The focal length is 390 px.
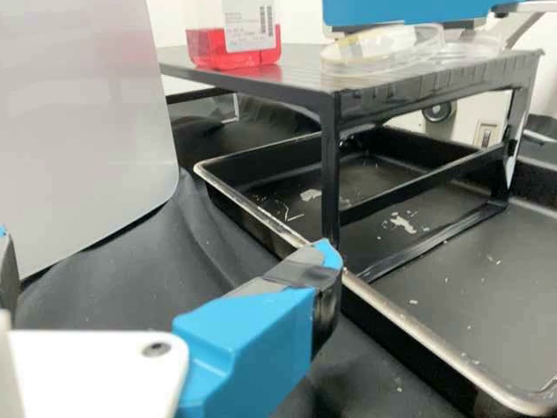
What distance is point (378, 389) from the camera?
0.224 meters

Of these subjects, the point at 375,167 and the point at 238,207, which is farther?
the point at 375,167

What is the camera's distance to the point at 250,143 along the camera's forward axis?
0.660 meters

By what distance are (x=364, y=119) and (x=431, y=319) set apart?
143mm

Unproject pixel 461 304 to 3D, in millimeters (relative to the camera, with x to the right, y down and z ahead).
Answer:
(129, 68, 282)

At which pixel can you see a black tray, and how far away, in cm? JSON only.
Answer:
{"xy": [453, 288], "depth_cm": 29.8}

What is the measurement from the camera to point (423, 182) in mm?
316

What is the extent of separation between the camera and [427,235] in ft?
1.193

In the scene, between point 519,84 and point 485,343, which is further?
point 519,84

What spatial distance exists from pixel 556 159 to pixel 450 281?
0.318 meters

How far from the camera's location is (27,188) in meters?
0.328

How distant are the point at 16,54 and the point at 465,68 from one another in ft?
1.091

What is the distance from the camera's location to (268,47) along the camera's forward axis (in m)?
0.373

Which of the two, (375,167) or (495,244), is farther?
(375,167)

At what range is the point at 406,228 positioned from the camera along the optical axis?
37.9cm

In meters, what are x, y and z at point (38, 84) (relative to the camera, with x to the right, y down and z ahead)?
(-0.192, -0.100, 0.318)

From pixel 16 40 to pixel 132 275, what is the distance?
0.202 metres

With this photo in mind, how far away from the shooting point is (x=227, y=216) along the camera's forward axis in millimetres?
427
